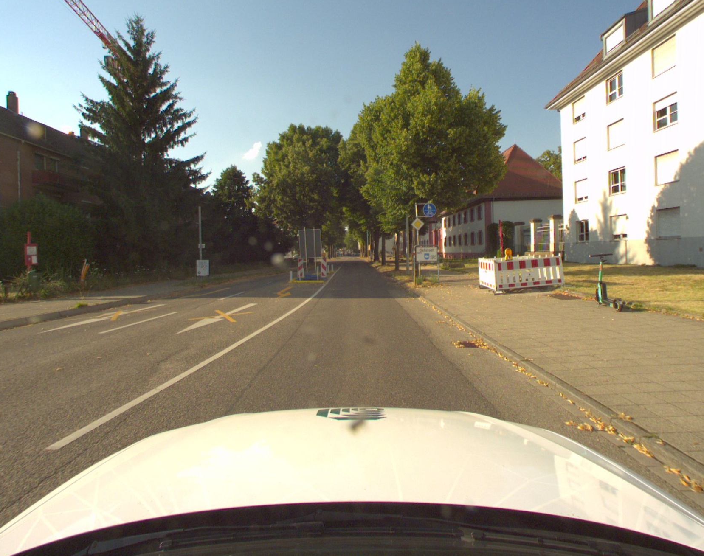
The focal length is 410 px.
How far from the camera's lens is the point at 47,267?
2219 cm

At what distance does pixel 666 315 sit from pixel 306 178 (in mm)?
33886

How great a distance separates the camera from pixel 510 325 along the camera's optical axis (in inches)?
325

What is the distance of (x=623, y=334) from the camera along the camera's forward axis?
7023 mm

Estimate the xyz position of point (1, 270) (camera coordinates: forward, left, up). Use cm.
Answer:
(2162, 1874, 43)

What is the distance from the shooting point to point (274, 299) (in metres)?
14.2

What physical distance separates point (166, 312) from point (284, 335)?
15.6ft

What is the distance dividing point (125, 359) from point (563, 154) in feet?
104

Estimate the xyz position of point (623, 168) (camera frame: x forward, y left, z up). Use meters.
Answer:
(23.54, -15.53, 6.24)

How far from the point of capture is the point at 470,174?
18.0 meters

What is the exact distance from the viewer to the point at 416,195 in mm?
18934

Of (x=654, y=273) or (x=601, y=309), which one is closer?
(x=601, y=309)

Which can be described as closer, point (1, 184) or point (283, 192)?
point (1, 184)

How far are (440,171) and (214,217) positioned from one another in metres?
38.7

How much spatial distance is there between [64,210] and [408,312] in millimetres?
22810

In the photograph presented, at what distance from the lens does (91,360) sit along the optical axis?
6.09m

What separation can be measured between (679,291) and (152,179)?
95.3 ft

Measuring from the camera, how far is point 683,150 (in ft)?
62.7

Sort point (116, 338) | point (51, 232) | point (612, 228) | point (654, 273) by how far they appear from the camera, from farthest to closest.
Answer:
point (612, 228)
point (51, 232)
point (654, 273)
point (116, 338)

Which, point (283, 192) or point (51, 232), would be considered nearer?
point (51, 232)

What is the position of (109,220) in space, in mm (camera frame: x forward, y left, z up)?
(27953, 16798, 3965)

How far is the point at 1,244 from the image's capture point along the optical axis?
21548 mm

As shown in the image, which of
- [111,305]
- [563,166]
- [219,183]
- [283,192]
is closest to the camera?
[111,305]
